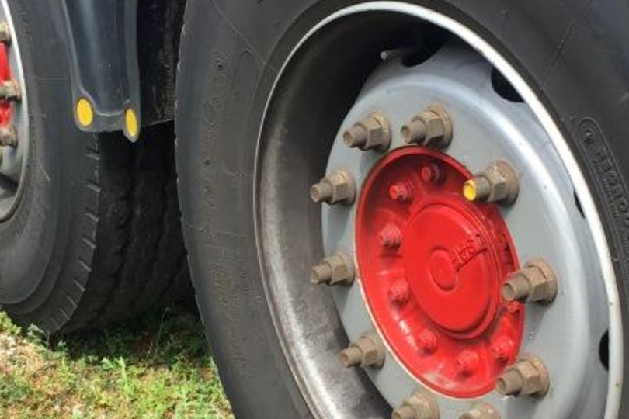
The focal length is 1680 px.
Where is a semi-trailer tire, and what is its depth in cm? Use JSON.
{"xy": [4, 90], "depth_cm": 281.6}
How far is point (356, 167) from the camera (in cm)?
210.7
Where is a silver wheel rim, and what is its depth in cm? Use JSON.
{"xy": [550, 333], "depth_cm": 188.3}
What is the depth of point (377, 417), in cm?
218.4
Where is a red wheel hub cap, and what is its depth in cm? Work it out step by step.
Location: (436, 273)
Edge pixels: (397, 151), (474, 395)
Size in pixels = √((474 - 397)² + (395 - 151)²) = 256 px
Physical size ≈ 31.1 cm
Depth = focal length × physical size / size in pixels = 1680 × 31.1 / 256 = 204.1 cm
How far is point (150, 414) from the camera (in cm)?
272.8
